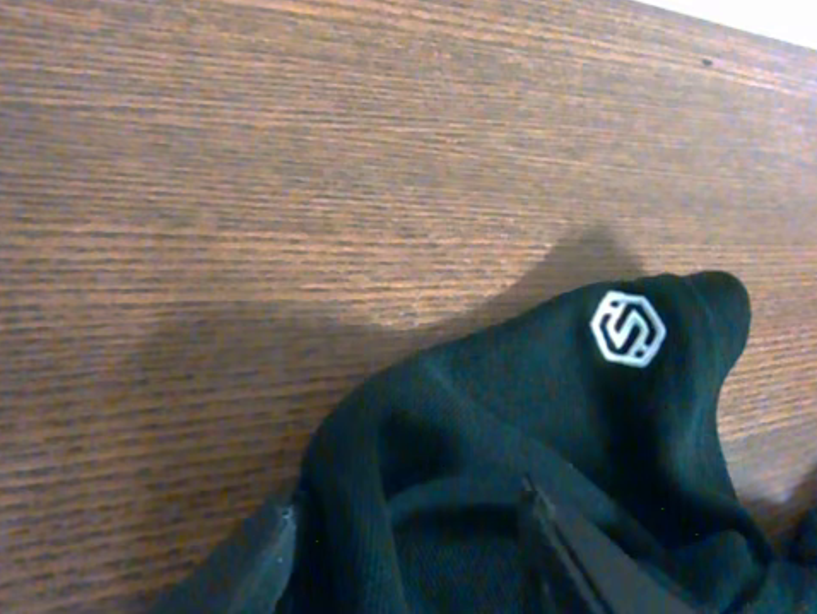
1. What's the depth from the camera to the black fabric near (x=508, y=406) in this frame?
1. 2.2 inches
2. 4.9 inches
2
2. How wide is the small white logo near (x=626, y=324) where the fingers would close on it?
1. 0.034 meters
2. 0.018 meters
2
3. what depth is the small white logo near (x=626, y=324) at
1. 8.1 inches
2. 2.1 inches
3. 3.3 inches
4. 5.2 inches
4
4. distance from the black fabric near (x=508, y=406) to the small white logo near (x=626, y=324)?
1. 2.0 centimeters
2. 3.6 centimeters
2
